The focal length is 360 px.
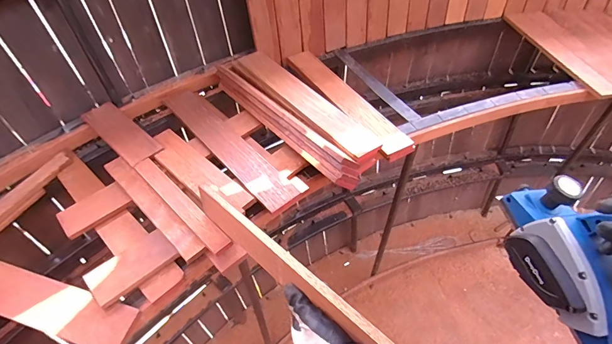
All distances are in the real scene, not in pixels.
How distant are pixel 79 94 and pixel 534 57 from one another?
131.5cm

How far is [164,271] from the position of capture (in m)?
0.545

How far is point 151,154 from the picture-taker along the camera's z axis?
655 millimetres

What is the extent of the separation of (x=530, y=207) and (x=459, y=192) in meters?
1.062

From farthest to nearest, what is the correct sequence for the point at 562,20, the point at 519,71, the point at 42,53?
1. the point at 519,71
2. the point at 562,20
3. the point at 42,53

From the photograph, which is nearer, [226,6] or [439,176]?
[226,6]

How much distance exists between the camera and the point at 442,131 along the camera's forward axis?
0.794 metres

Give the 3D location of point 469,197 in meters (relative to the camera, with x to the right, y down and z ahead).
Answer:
(0.704, 0.110, 1.544)

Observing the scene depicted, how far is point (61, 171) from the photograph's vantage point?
0.696 meters

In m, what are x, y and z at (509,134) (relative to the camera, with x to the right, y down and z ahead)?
(0.793, -0.146, 1.395)

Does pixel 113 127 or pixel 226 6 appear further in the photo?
pixel 226 6

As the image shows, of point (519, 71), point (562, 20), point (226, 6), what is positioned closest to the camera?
point (226, 6)

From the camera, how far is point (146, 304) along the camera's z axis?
524 mm

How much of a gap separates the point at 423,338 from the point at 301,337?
40.84 inches

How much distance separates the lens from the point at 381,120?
0.752m

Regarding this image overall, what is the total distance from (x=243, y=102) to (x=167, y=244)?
35.5cm

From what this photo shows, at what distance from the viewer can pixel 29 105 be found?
0.699 m

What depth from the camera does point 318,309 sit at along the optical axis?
41.4cm

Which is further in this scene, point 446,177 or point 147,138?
point 446,177

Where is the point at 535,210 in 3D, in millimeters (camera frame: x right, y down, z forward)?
(337, 57, 526)

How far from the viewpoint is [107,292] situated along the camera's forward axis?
52.0 cm

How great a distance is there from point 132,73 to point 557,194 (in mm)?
835

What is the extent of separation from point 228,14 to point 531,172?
4.176ft
